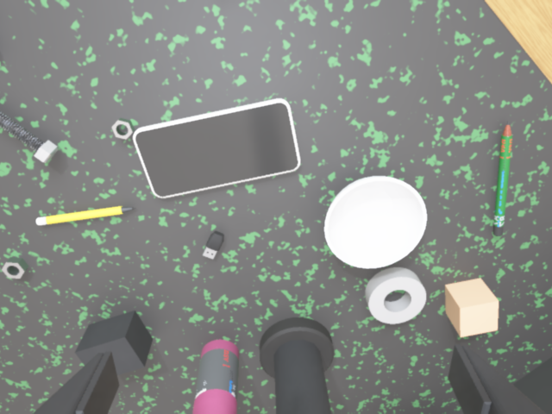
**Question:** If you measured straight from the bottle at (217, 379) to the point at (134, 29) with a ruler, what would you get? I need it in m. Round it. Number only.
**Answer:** 0.36

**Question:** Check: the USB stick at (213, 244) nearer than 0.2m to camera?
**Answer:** No.

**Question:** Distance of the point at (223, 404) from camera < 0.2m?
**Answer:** No.

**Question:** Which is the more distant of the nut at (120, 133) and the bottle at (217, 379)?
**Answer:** bottle

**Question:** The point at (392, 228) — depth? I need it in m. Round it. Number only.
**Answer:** 0.46

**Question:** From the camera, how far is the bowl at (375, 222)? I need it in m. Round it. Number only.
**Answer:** 0.46

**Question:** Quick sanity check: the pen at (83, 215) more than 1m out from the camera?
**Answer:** No.

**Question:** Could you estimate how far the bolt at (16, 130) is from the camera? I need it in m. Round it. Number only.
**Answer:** 0.39

